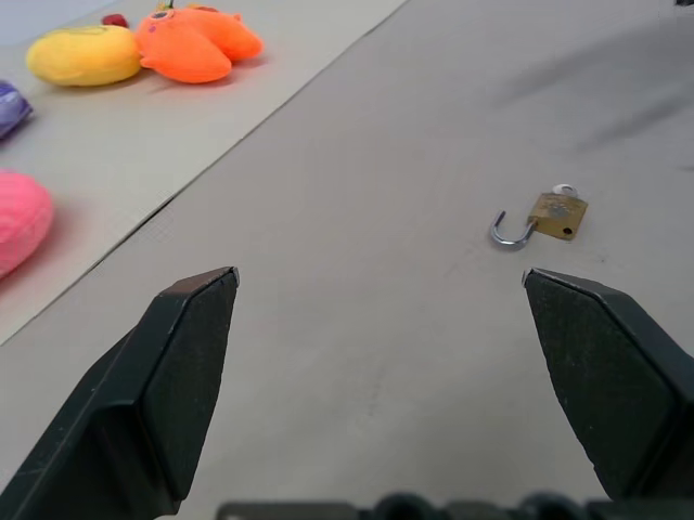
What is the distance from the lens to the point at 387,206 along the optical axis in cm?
24.0

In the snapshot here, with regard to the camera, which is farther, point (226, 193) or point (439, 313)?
point (226, 193)

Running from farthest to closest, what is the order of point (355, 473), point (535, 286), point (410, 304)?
1. point (410, 304)
2. point (355, 473)
3. point (535, 286)

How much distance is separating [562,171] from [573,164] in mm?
10

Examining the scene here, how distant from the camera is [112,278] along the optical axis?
22.7 cm

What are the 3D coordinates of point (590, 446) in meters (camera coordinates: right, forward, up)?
(0.045, 0.078, -0.034)

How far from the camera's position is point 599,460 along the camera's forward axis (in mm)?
75

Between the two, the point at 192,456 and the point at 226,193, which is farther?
the point at 226,193

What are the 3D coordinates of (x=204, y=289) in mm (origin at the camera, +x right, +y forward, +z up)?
(-28, 83, -6)

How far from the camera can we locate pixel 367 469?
5.74 inches

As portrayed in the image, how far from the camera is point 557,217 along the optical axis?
212mm

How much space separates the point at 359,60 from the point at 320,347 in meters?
0.288

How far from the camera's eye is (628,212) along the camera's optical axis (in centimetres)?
21.7

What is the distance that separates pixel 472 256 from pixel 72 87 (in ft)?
1.336

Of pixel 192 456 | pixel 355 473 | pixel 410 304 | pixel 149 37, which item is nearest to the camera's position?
pixel 192 456

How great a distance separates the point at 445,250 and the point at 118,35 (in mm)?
356

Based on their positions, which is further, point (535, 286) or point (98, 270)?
point (98, 270)

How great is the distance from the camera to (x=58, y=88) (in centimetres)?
40.2

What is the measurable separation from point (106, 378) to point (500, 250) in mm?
186

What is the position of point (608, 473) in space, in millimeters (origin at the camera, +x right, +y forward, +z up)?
(45, 73, -37)

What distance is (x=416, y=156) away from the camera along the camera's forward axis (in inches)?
10.56

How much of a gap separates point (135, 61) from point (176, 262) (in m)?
0.253

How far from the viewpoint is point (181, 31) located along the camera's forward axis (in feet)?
1.173
